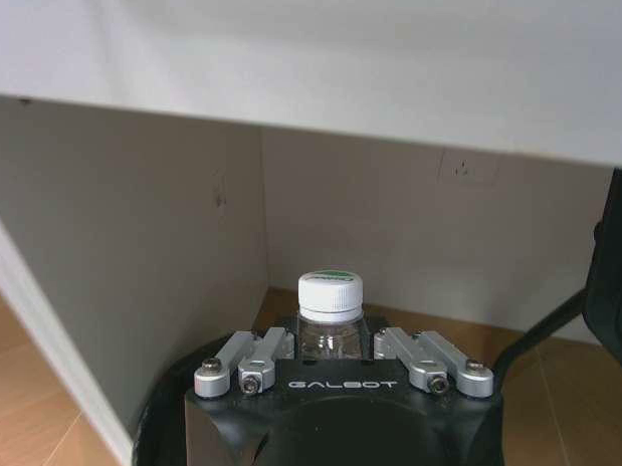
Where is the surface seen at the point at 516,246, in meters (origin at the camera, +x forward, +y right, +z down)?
(0.741, 0.389, 0.026)

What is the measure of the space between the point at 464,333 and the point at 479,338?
3.1 centimetres

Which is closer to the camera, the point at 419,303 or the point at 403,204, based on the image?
the point at 403,204

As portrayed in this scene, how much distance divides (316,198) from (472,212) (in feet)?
0.955

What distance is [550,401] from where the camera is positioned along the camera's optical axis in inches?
28.60

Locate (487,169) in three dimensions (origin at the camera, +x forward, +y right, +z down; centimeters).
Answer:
(66.9, 30.1, -10.9)

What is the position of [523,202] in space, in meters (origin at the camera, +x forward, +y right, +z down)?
(0.690, 0.372, -0.054)

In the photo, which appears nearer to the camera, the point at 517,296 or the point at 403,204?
the point at 403,204

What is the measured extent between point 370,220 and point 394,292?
194 millimetres

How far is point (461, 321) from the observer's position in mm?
863

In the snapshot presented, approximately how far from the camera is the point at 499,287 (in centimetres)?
80.0

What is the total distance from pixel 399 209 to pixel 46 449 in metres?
0.724

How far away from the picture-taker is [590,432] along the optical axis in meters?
0.684

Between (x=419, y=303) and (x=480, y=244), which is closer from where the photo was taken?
(x=480, y=244)

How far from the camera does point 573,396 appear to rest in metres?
0.740

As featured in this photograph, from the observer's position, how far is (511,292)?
0.799 metres

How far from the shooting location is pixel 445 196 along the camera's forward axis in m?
0.712

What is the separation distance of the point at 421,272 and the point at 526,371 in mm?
284

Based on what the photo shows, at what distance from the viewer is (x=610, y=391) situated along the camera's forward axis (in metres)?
0.750

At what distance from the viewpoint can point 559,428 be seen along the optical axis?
68.5 centimetres

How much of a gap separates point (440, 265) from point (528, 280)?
0.561 feet
